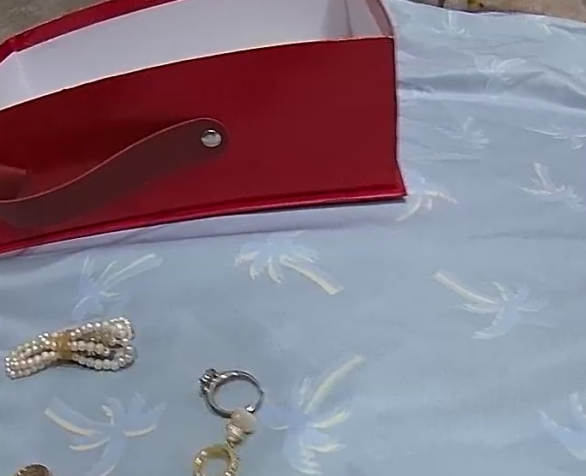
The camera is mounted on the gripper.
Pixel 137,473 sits 165 millimeters from the camera.
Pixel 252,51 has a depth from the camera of 242 millimeters.
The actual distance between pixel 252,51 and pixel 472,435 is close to 190 millimeters.
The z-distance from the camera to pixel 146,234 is 287 millimeters.
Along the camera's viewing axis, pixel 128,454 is 172 millimeters out.
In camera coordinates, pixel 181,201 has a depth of 298 millimeters.
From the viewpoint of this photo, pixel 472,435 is 165 millimeters away.
